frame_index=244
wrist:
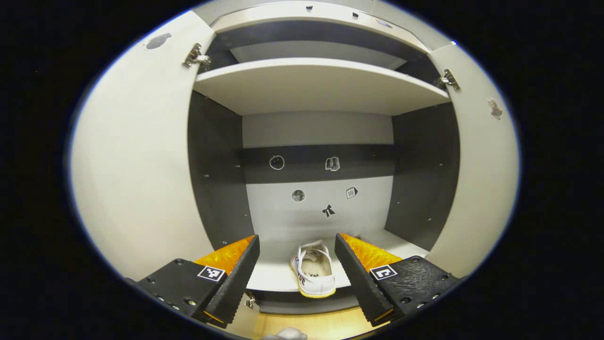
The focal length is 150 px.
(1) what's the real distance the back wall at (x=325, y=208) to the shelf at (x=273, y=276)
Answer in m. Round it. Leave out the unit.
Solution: 0.28
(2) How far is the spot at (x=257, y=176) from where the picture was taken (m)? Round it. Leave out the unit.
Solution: 0.42
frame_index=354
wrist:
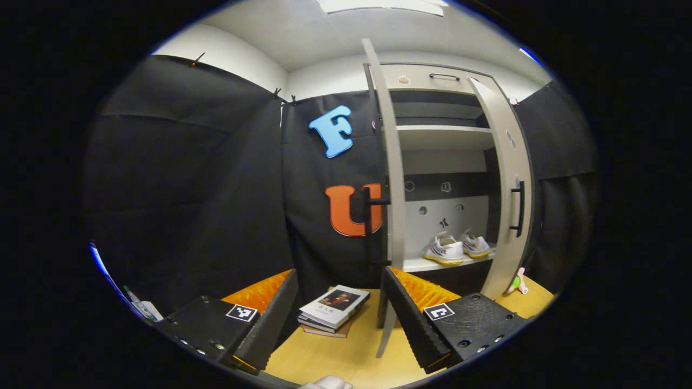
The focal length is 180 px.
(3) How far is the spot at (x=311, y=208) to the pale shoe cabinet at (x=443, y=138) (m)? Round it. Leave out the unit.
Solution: 0.73
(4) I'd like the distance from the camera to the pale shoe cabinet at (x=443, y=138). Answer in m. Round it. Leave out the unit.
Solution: 0.46
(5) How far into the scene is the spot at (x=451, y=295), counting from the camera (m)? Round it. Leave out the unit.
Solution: 0.08
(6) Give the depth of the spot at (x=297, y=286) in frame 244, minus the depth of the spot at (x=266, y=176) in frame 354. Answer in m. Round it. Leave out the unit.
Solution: -0.58
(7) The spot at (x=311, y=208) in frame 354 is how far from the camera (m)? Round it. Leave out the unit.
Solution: 0.92
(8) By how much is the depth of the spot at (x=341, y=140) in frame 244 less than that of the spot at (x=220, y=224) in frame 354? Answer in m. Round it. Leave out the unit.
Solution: 0.15
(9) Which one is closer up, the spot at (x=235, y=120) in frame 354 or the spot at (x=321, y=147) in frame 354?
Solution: spot at (x=235, y=120) in frame 354
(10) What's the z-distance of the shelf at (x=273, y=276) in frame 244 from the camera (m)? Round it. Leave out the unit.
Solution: 0.26
